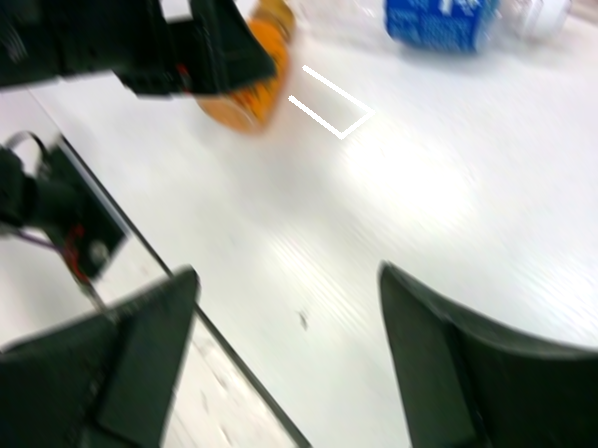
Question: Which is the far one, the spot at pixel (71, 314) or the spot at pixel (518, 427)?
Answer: spot at pixel (71, 314)

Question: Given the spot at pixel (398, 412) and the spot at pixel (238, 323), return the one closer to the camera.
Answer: spot at pixel (398, 412)

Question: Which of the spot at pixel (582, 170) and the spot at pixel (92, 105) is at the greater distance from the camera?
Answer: spot at pixel (92, 105)

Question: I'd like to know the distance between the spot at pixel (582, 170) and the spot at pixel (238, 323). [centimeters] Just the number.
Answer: 30.0

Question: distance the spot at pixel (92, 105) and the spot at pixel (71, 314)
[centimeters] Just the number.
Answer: 27.4

